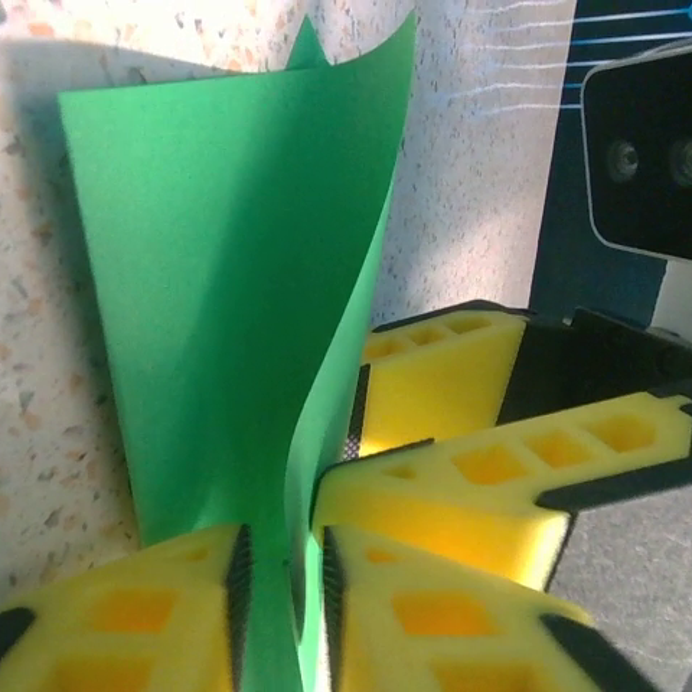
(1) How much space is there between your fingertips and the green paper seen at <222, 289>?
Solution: It measures 4.5 cm.
